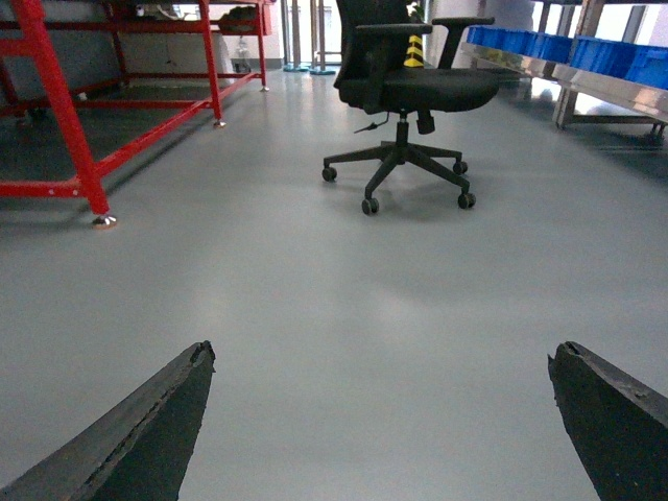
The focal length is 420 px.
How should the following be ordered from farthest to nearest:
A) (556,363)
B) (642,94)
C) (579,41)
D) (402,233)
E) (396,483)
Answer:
1. (579,41)
2. (642,94)
3. (402,233)
4. (396,483)
5. (556,363)

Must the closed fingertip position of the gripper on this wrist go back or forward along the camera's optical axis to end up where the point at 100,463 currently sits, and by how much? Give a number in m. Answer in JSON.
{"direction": "back", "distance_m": 0.036}

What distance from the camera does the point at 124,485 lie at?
7.0cm

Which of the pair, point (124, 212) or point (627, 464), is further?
point (124, 212)

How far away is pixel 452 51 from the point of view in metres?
1.68

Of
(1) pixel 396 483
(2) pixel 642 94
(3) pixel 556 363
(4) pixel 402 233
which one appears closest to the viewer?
(3) pixel 556 363

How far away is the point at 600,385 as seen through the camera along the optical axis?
81mm

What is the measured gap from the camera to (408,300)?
42.39 inches

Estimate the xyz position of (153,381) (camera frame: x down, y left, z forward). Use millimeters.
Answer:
(25, 38, 84)

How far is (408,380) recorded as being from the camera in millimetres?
848

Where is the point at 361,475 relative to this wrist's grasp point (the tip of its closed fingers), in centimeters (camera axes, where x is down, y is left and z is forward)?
(32.9, -2.1, 57.6)

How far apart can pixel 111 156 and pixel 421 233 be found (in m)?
1.20

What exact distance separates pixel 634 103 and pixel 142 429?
2192 millimetres

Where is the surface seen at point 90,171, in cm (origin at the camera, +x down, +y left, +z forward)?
(-28.3, 80.9, 132.3)

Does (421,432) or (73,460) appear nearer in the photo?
(73,460)

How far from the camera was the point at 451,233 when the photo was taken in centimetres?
138.6

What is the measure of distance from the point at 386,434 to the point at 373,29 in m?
1.13

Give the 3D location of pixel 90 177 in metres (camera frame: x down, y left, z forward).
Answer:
(-0.264, 0.811, 1.327)

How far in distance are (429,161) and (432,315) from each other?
799 mm

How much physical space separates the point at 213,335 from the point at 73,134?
80.7cm

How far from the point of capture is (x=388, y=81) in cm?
135.9

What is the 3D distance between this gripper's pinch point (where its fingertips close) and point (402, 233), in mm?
1301

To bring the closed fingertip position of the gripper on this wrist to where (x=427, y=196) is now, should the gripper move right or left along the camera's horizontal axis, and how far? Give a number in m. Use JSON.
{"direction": "right", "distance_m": 0.325}

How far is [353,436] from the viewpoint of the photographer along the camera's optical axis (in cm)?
73.7

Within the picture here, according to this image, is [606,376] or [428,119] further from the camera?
[428,119]

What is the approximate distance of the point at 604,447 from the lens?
3.20 inches
